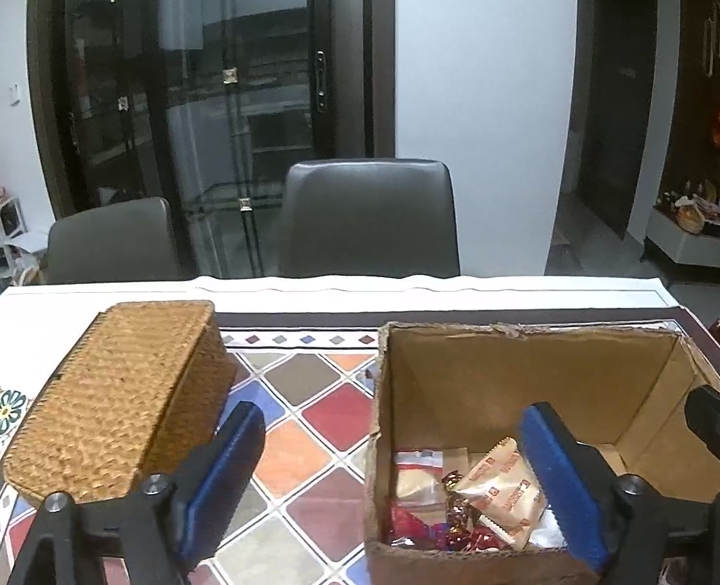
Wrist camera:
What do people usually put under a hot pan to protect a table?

A trivet or heatproof mat

Next: point 372,300 or point 91,430, which is closer to the camera?

Point 91,430

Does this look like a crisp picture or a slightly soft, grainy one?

Slightly soft and grainy

Please tell me the depth of the open cardboard box at 524,379 as seen from the camera. Use centimetres.

Roughly 25.7 centimeters

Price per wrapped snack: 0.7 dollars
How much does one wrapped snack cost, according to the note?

One wrapped snack costs 0.7 dollars.

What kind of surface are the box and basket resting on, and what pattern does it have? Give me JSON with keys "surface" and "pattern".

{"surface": "table", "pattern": "multicoloured diamonds"}

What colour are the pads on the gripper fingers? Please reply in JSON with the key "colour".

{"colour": "blue"}

